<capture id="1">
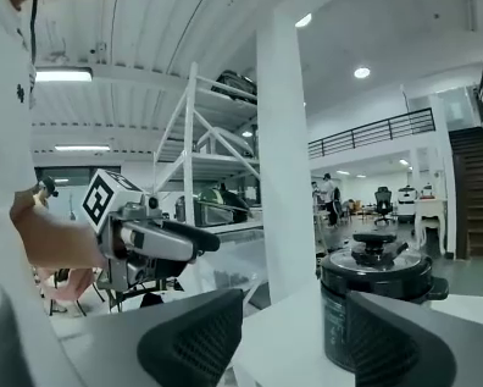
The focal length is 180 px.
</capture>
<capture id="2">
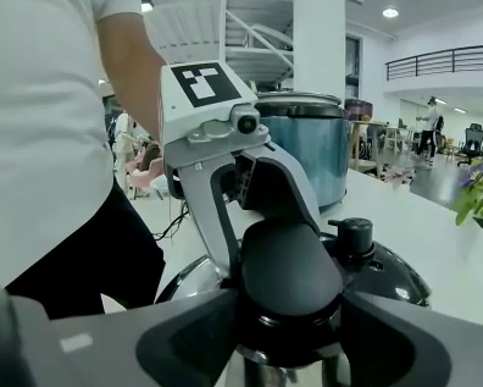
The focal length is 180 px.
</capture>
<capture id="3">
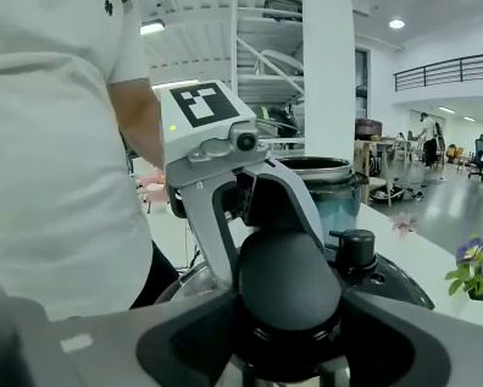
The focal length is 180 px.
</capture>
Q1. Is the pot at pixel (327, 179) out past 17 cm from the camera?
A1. Yes.

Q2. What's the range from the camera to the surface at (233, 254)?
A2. 12.8 cm.

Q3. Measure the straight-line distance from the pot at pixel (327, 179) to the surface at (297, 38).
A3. 158.0 cm.

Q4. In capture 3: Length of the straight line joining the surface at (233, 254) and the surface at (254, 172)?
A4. 8.3 cm.

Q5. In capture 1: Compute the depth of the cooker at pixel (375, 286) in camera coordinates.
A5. 23.1 cm.

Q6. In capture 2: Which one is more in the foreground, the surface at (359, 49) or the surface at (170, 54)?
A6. The surface at (170, 54).

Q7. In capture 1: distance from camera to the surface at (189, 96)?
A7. 104.0 cm.

